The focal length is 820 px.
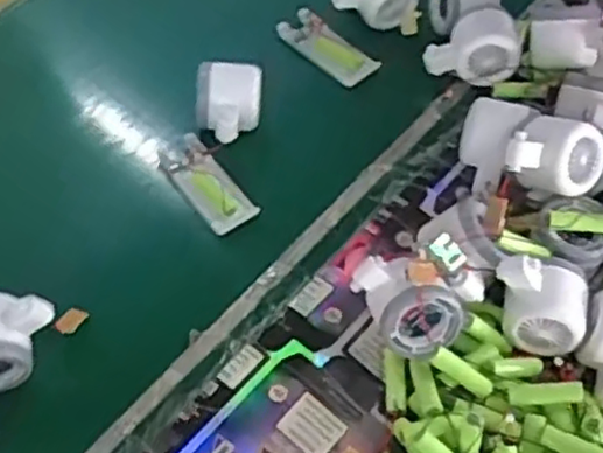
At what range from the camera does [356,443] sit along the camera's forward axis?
1.898ft

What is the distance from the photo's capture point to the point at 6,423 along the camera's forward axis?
24.10 inches

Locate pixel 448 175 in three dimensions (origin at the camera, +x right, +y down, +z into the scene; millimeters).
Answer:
(125, -43, 706)

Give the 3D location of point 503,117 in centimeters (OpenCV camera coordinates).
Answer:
(16.6, -9.0, 68.3)

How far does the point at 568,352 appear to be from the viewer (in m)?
0.599

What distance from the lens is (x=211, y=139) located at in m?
0.728

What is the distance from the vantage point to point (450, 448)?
0.560 m

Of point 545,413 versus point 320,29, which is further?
point 320,29

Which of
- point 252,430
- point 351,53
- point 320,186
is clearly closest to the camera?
point 252,430

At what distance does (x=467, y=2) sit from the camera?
2.562ft

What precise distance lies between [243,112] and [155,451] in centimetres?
29.9

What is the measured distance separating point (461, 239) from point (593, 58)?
0.252 meters

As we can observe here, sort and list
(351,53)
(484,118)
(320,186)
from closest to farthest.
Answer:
1. (484,118)
2. (351,53)
3. (320,186)

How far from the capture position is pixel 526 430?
572 mm

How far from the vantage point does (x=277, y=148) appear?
855 millimetres

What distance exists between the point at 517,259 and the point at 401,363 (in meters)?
0.111

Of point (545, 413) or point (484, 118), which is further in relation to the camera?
point (484, 118)

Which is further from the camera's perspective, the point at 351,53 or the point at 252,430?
the point at 351,53

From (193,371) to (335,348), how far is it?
0.351 feet

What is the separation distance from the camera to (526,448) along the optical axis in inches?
22.47

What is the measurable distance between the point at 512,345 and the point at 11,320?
362 millimetres

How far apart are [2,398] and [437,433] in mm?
320

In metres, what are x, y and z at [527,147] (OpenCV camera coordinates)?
(0.167, -0.058, 0.615)
